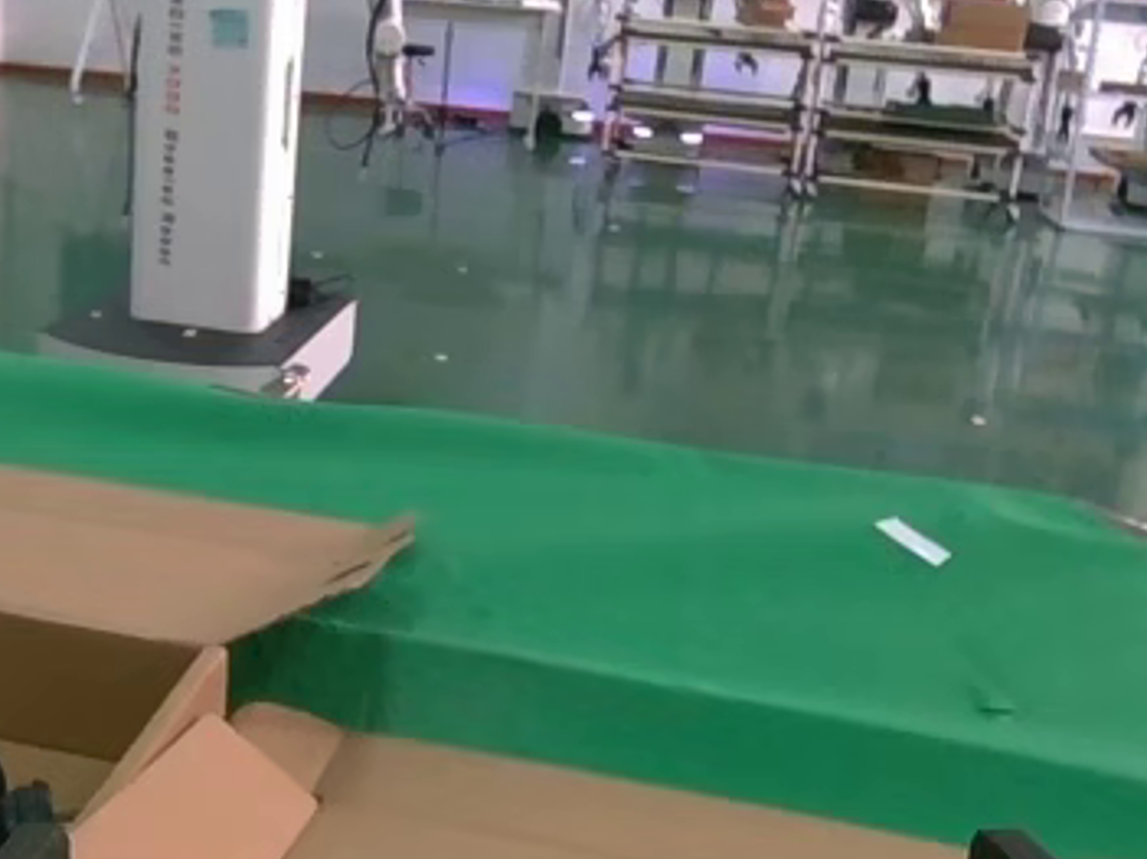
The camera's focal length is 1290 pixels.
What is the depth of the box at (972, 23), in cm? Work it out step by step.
Physical size ≈ 34.0 cm
Endpoints: (943, 21), (1024, 28)
Size in the image = √((1024 − 943)² + (28 − 21)²) = 81 px
Distance from the camera = focal length × physical size / size in the image = 1290 × 34.0 / 81 = 541.5 cm
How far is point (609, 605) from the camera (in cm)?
58.3
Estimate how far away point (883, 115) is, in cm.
563.5
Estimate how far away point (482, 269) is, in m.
4.199
